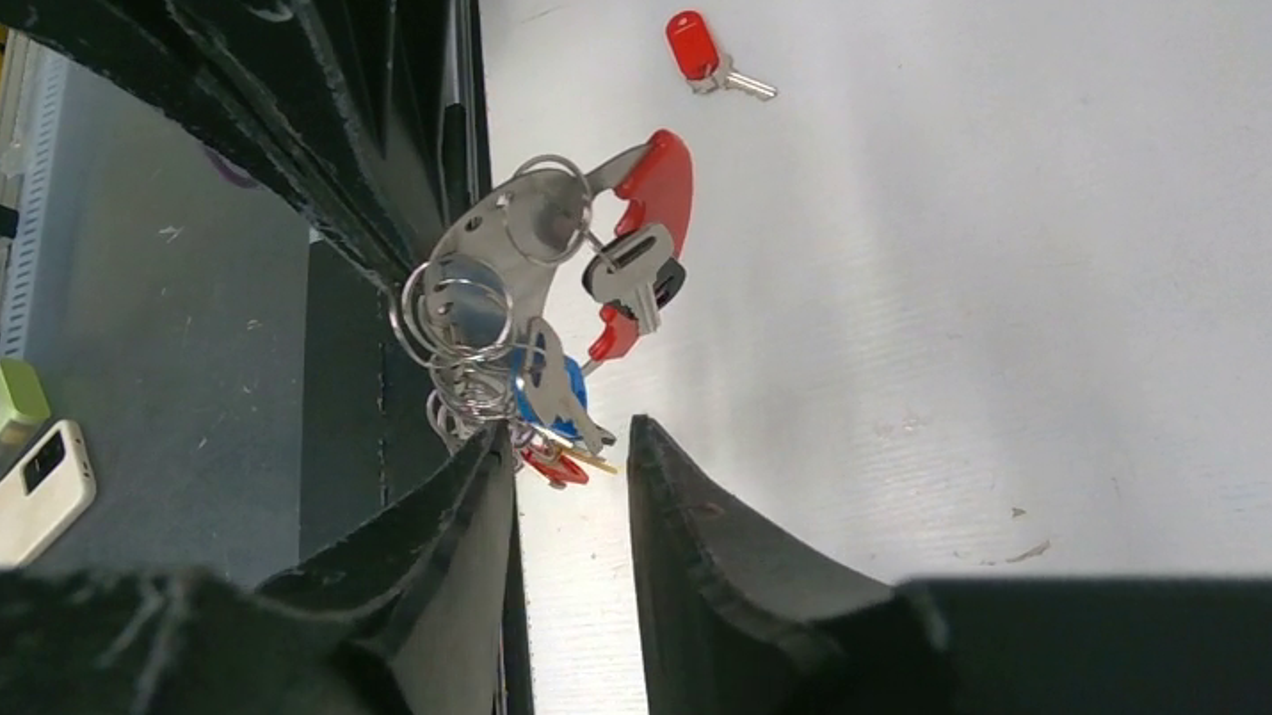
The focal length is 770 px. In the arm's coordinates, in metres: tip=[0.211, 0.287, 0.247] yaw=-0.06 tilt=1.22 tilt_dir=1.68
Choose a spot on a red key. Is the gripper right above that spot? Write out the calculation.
Red key: at (698, 54)
Going straight down, the gripper lands at: (798, 520)
Offset right in the image ≈ -0.030 m
Offset up in the image ≈ 0.256 m
Image right, in the arm's axes = (cos(yaw), sin(yaw)) = (cos(-0.06), sin(-0.06)) = (0.998, -0.060)
Image up, in the arm's axes = (-sin(yaw), cos(yaw)) = (0.060, 0.998)
Move = offset right * image right + offset up * image up = -0.030 * (0.998, -0.060) + 0.256 * (0.060, 0.998) = (-0.015, 0.257) m
Target = tip + move = (0.211, 0.287) + (-0.015, 0.257) = (0.196, 0.544) m
Distance to move = sqrt((-0.015)^2 + 0.257^2) = 0.257 m
Lined up (within 0.02 m)? 0.257 >= 0.02, so no
